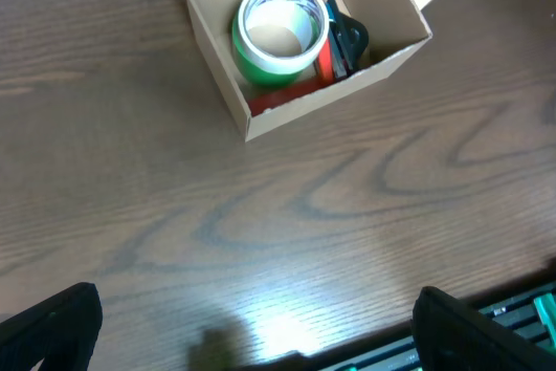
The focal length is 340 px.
What is the depth gap between the gripper fingertips and the box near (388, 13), along the approach direction only (meters)?
That'd be 0.312 metres.
Relative to the gripper's current aim, how far over and up or down is the box (meters)?
The offset is 0.136 metres right and 0.076 metres up.
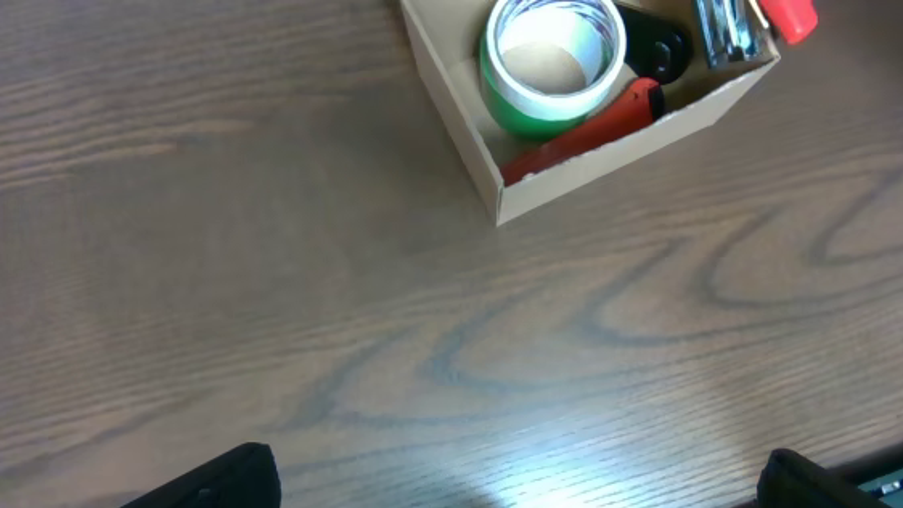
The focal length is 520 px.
What is the depth gap between the gripper fingertips and the box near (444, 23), along the approach direction only (meters)?
That'd be 0.343 metres.
Relative to the gripper's current aim, how far over and up or down is the box (meters)?
The offset is 0.050 metres left and 0.080 metres up.
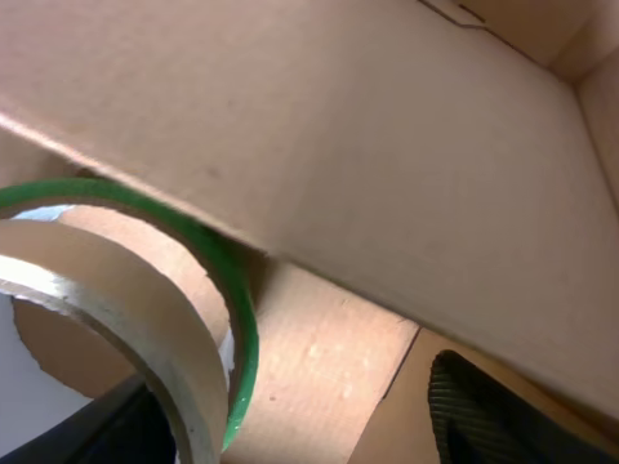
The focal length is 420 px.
Relative to the gripper's current aim, how far over and up or down is the tape roll near (48, 263) (meters)?
The offset is 0.044 metres left and 0.036 metres up.
